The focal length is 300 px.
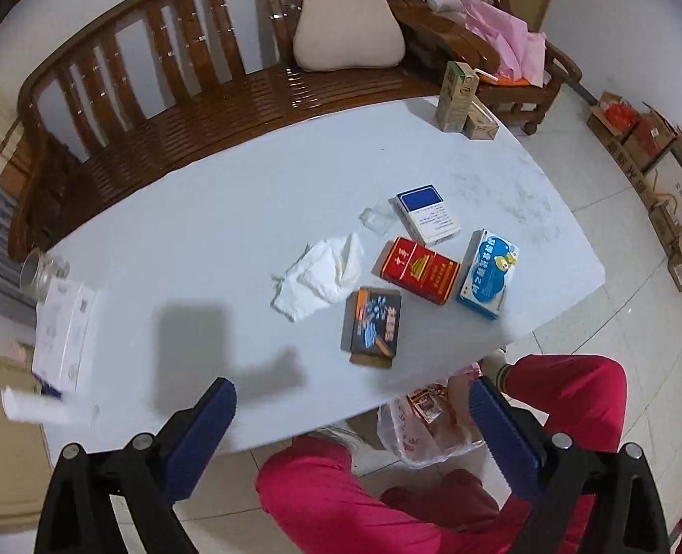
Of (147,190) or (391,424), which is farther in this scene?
(391,424)

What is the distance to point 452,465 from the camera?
27.35 inches

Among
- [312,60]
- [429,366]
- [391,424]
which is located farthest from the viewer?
[312,60]

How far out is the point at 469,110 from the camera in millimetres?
444

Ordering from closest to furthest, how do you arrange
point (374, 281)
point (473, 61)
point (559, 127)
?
point (374, 281), point (473, 61), point (559, 127)

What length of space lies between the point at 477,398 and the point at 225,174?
48.5 cm

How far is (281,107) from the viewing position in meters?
0.864

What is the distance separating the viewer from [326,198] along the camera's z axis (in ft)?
1.374

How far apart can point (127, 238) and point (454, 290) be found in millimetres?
529

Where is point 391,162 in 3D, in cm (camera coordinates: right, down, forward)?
(7.9, -18.3, 44.2)

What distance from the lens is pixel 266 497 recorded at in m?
0.324

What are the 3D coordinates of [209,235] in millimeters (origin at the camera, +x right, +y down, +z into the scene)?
(-196, -64, 406)

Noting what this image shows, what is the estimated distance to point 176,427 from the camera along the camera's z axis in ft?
0.236

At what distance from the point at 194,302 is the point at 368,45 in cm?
106.5

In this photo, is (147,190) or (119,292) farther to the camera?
(147,190)

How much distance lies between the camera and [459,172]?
0.432 metres

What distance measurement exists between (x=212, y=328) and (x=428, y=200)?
33.6 centimetres

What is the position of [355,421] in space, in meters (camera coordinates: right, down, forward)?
(0.039, 0.409, 0.762)

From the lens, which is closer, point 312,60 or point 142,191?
point 142,191

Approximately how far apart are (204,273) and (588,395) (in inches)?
27.69

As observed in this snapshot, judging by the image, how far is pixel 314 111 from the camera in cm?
84.5

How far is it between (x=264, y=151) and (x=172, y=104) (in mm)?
940

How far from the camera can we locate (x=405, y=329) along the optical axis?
13.48 inches
